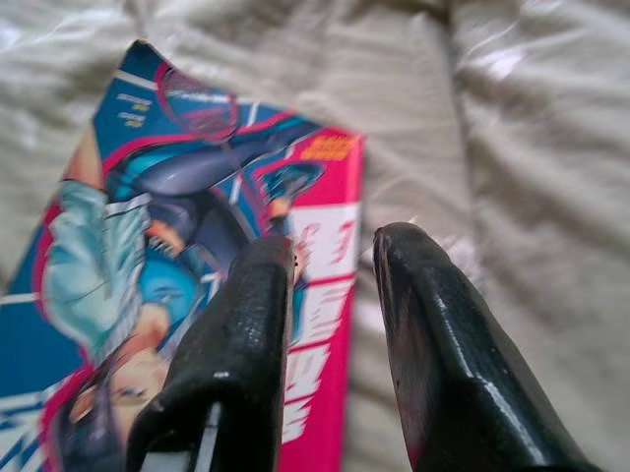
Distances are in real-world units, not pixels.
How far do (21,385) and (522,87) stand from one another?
285mm

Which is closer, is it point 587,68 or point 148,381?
point 148,381

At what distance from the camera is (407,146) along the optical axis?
0.264 m

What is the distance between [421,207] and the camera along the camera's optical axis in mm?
240

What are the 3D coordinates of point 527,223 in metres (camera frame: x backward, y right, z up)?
(-0.191, 0.107, 0.004)

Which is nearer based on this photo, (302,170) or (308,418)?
(308,418)

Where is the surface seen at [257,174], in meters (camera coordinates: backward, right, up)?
(-0.216, -0.030, 0.031)

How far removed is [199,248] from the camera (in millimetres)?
201

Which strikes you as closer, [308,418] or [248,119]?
[308,418]

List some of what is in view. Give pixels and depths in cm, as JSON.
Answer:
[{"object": "comic book", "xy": [148, 246], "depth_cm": 19.6}]

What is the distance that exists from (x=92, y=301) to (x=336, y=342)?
0.378 ft

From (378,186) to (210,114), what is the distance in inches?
4.30

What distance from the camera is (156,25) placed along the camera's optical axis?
25.4cm

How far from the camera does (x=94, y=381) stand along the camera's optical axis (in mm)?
167

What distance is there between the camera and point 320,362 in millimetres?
184

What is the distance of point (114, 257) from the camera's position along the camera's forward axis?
7.45 inches

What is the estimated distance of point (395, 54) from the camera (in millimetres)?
310

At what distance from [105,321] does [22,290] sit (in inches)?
1.52
